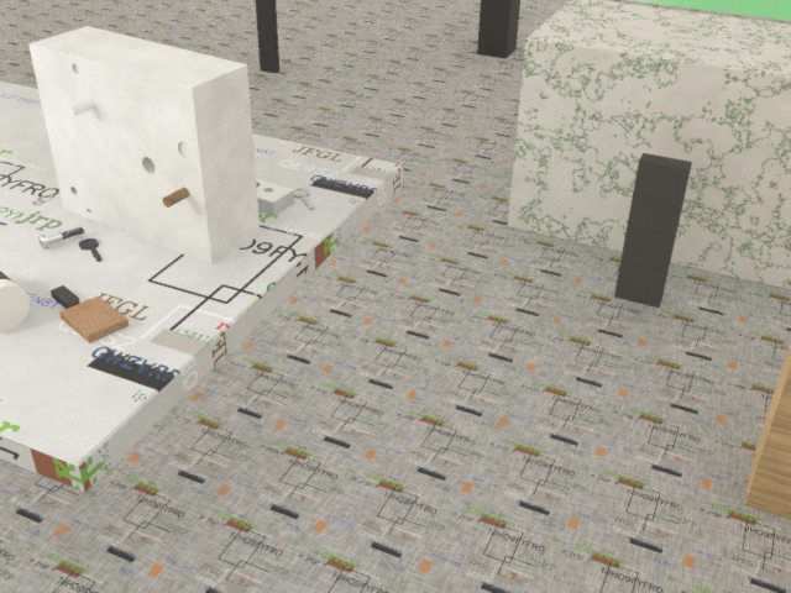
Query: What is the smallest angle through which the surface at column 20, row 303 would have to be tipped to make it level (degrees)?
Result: about 90 deg
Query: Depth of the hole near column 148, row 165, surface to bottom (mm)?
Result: about 10 millimeters
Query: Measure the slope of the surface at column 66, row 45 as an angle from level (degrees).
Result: about 0 deg
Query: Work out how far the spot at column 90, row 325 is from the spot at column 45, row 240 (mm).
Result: about 165 millimeters
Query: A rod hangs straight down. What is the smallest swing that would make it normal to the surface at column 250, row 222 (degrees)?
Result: about 90 deg
